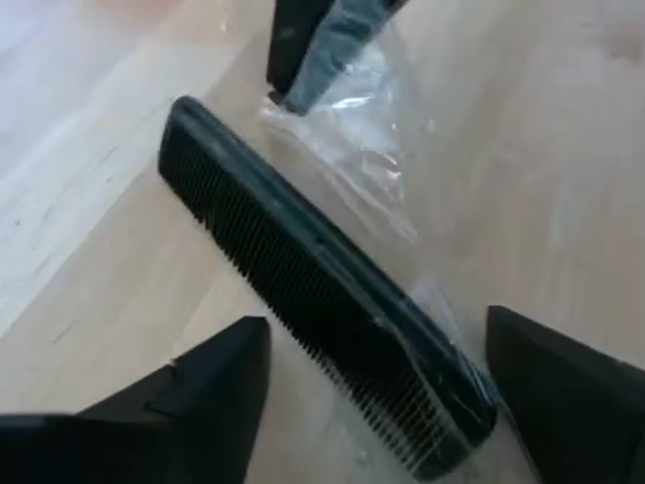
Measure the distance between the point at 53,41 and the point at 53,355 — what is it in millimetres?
152

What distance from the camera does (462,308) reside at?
0.116 meters

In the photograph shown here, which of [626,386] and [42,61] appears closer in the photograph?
[626,386]

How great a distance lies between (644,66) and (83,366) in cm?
20.9

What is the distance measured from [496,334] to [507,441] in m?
0.025

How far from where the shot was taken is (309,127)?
0.506 feet

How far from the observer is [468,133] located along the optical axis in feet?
0.478

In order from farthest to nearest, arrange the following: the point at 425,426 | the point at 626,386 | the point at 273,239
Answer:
the point at 273,239 → the point at 425,426 → the point at 626,386

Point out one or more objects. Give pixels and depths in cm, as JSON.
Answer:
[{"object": "black comb", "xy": [320, 274], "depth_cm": 10.3}]

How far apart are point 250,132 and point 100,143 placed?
5.6cm

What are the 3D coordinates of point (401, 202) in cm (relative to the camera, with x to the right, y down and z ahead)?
(2.4, -1.2, 13.5)

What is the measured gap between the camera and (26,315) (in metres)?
0.129

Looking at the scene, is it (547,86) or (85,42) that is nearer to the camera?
(547,86)

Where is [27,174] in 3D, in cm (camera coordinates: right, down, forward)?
(-10.5, -2.4, 15.8)

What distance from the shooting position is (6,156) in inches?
6.44

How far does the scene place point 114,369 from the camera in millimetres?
118

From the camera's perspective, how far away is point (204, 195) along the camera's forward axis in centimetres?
13.3

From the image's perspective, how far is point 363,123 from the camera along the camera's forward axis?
15.3cm
